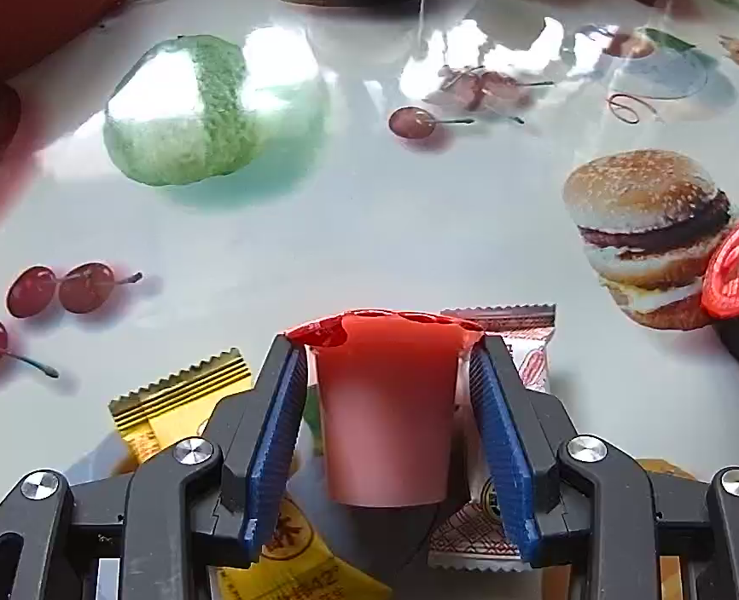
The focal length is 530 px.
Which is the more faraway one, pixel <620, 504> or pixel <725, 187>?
pixel <725, 187>
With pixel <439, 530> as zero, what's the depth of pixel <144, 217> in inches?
1.7
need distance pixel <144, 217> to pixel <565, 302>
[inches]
5.6
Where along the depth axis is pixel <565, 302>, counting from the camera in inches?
6.4
